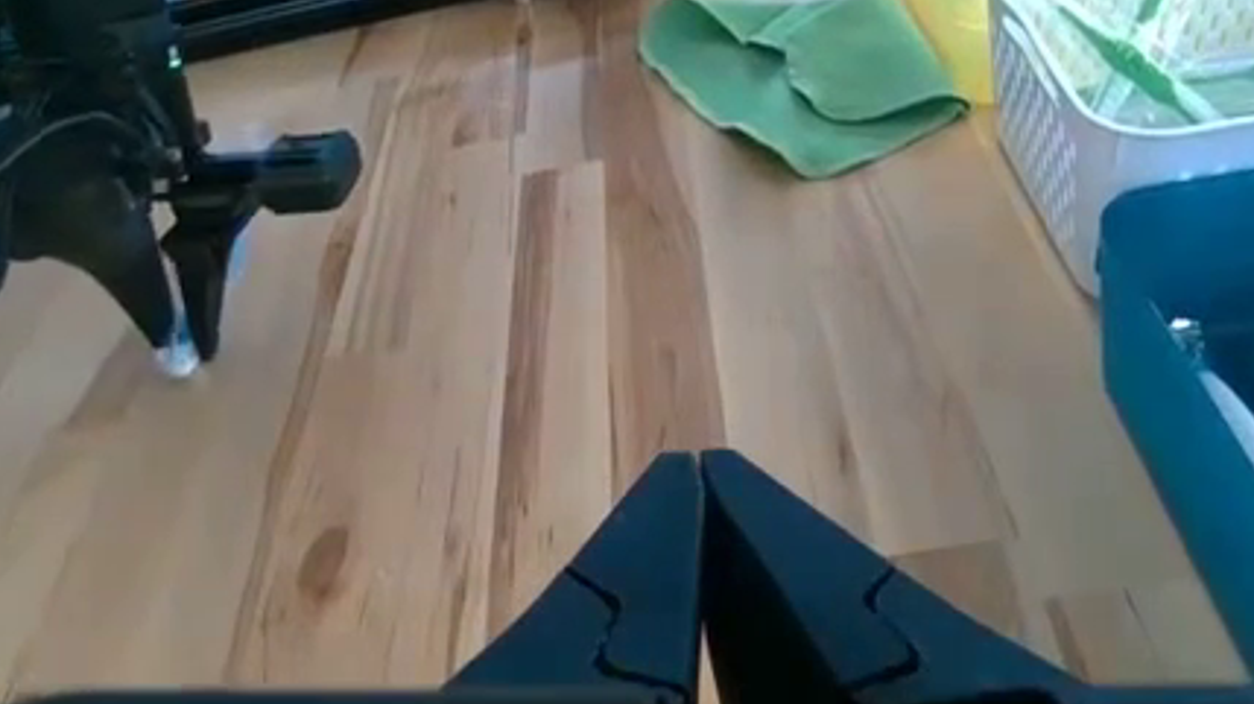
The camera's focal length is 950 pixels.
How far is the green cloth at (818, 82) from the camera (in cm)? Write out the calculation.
True size ~ 14.3 cm
Endpoints: (672, 89), (946, 77)
Size in the image = sqrt((946 - 672)**2 + (89 - 77)**2) = 274 px
Depth = focal length * true size / size in the image = 950 * 14.3 / 274 = 49.6 cm
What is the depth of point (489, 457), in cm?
36.8
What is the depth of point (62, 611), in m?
0.358
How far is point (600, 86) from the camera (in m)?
0.544
